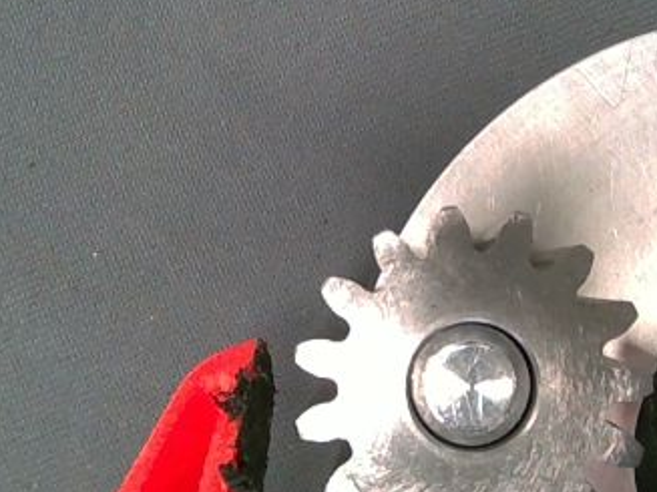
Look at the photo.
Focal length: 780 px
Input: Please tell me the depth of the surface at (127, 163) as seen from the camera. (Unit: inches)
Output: About 5.0 inches
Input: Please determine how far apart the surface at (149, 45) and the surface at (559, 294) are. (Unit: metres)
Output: About 0.079 metres
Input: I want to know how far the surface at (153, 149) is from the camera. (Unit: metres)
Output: About 0.127 metres
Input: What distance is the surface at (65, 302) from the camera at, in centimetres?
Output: About 12.7 centimetres
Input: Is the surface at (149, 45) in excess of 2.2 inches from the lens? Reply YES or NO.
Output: YES
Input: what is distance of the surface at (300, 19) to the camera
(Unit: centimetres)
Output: About 12.6 centimetres
